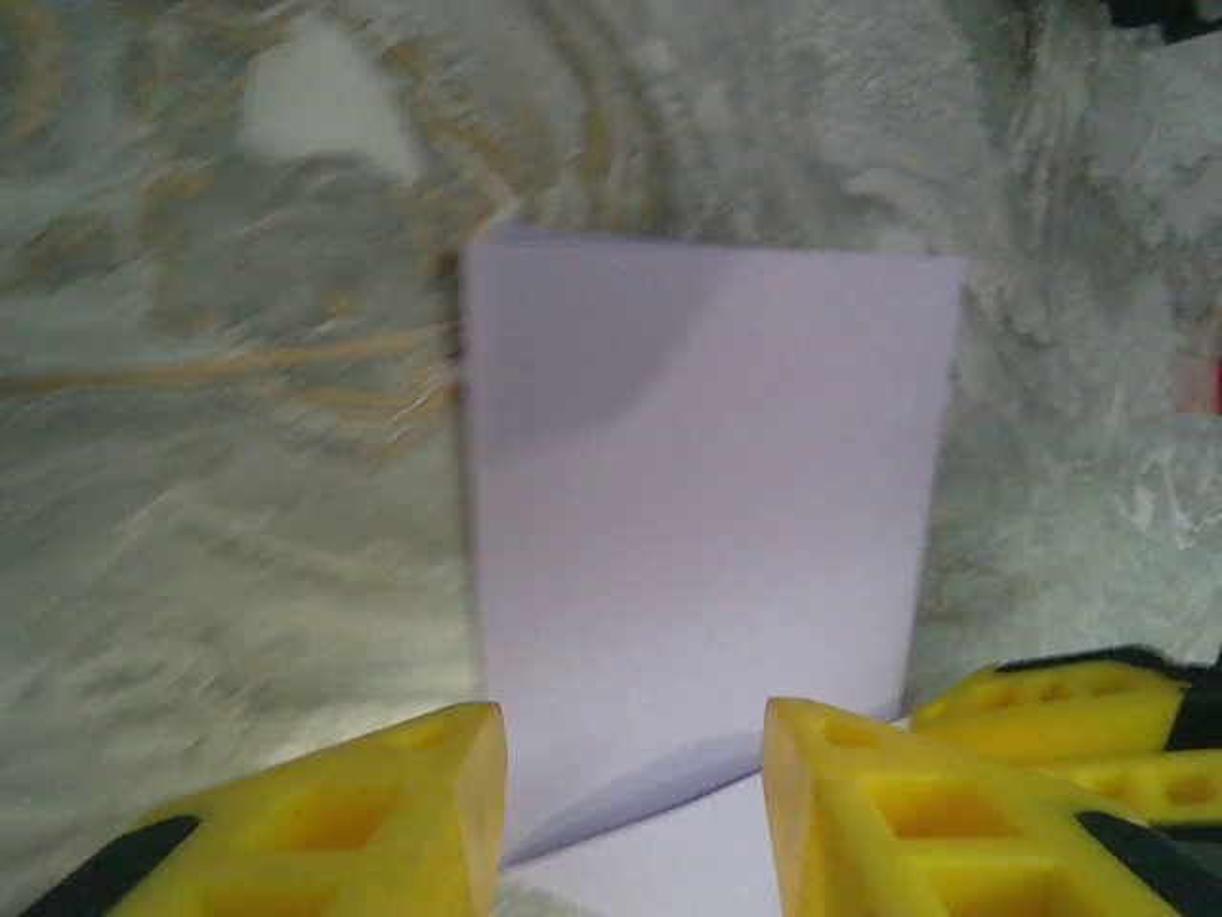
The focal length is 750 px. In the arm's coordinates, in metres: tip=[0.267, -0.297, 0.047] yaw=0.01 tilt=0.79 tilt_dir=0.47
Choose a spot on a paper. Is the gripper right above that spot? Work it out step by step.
Paper: pixel (709, 516)
Spot straight below the gripper: (491, 664)
Gap right in the image ≈ 0.048 m
Gap up in the image ≈ 0.018 m
Image right, in the arm's axes = (cos(yaw), sin(yaw)) = (cos(0.01), sin(0.01)) = (1.000, 0.010)
Image up, in the arm's axes = (-sin(yaw), cos(yaw)) = (-0.010, 1.000)
Move = gap right · image right + gap up · image up = 0.048 · (1.000, 0.010) + 0.018 · (-0.010, 1.000) = (0.048, 0.018) m
Target = tip + move = (0.267, -0.297) + (0.048, 0.018) = (0.315, -0.279) m
Length of the move = √(0.048² + 0.018²) = 0.051 m
Lined up (within 0.02 m)? 0.051 ≥ 0.02, so no
